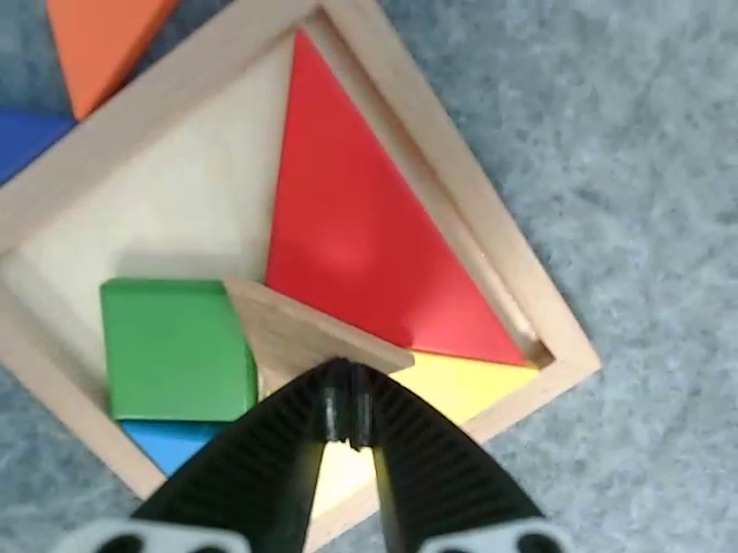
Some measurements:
Question: From where this photo was taken, how far away is the green square seen at 173,347? Use a full sentence.
Answer: The distance between the lens and the green square seen at 173,347 is 5.0 inches.

Question: How far does the green square seen at 173,347 sit from the square wooden tray seen at 486,225? Use a full sentence.
Answer: The green square seen at 173,347 lies at a distance from the square wooden tray seen at 486,225 of about 3.2 inches.

Question: I want to know how far the plain wooden triangle seen at 299,327 is from the camera. Use a full sentence.
Answer: The plain wooden triangle seen at 299,327 has a depth from the camera of 4.9 inches.

Question: Could you estimate how far the square wooden tray seen at 486,225 is from the camera? Use a full sentence.
Answer: The square wooden tray seen at 486,225 is at a depth of 4.9 inches.

Question: Depth of the large red triangle seen at 356,229 from the viewer? Use a full sentence.
Answer: The large red triangle seen at 356,229 is at a depth of 4.8 inches.

Question: Report the depth value at the surface at 649,346. Use a full sentence.
Answer: The surface at 649,346 has a depth from the camera of 5.7 inches.

